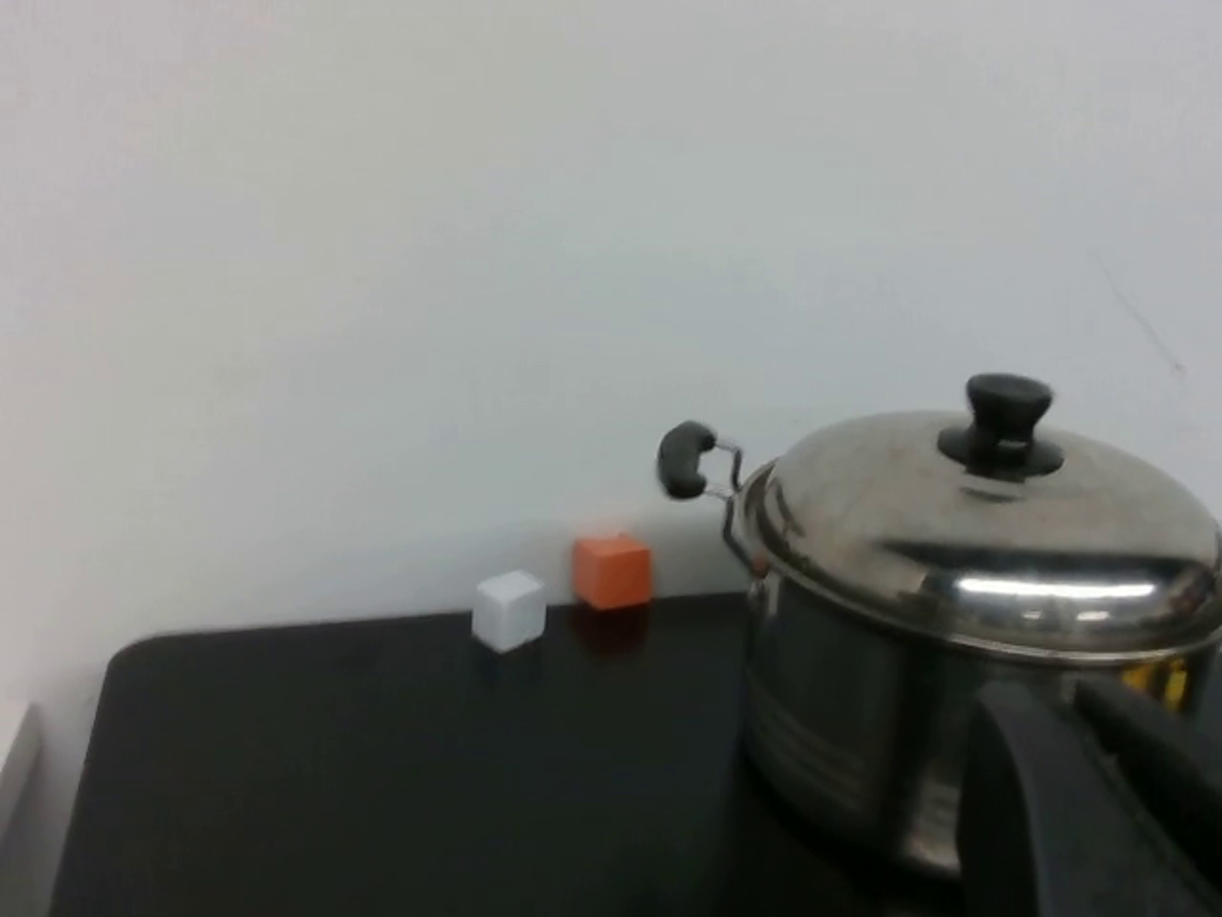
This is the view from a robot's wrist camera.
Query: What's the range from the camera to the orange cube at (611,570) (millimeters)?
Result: 690 mm.
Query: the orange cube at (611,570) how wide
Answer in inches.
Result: 1.9 in.
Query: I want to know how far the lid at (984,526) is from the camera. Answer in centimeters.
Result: 45.8 cm.
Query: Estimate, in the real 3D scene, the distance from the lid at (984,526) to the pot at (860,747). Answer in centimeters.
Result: 10.6 cm.
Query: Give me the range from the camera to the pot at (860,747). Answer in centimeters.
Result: 48.4 cm.
